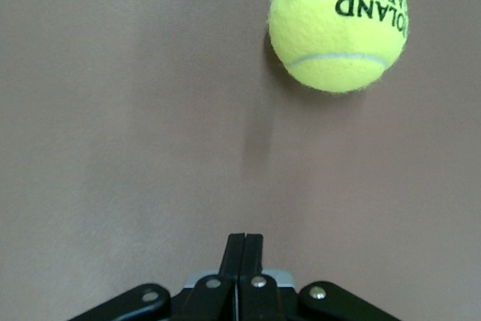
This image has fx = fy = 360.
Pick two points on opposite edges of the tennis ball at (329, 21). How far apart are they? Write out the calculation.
Actual size ~ 6.4 cm
Edge pixels: (269, 21), (407, 21)
Size in pixels = 407 - 269 = 138 px
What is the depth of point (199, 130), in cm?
20.2
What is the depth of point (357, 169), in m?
0.227
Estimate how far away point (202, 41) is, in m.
0.196
